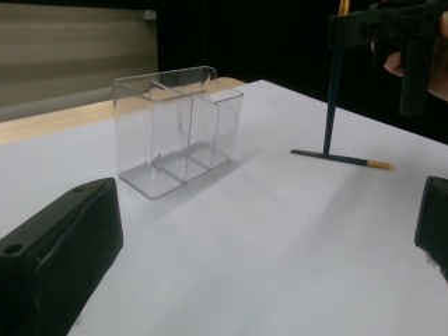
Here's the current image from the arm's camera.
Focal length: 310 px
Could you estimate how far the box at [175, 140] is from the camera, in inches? About 11.0 in
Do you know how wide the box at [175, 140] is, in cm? About 12.9 cm
